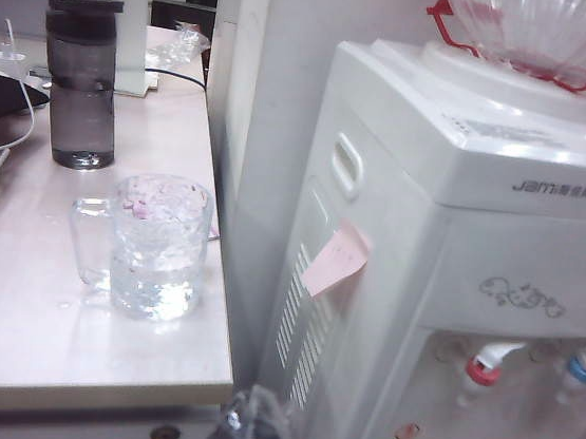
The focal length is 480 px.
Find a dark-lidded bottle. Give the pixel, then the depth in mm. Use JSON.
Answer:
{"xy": [83, 81], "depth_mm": 532}

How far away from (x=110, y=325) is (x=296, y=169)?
0.31 m

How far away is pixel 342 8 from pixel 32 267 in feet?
1.32

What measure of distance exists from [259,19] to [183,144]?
21.4 centimetres

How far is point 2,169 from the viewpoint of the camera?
544mm

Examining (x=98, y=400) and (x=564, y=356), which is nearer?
(x=98, y=400)

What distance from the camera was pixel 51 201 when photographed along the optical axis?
20.02 inches

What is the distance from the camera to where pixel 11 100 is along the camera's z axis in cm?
55.5

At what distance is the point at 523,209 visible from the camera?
32.0cm

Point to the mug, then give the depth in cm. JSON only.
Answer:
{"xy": [158, 245], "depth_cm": 36.0}

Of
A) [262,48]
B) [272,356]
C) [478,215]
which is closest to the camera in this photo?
[478,215]

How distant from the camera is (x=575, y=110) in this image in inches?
14.19

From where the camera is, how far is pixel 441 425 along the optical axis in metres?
0.51

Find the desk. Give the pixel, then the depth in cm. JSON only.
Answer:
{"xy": [73, 356], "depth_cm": 34.9}

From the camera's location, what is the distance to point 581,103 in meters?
0.36

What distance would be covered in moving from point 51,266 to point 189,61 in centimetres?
73.9

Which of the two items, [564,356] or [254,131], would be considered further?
[254,131]

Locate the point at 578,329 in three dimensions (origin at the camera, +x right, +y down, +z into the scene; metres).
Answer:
(0.234, 0.091, 0.397)

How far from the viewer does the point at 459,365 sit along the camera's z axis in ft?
1.35

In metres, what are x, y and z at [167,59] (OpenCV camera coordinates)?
(-0.262, -0.334, 1.003)
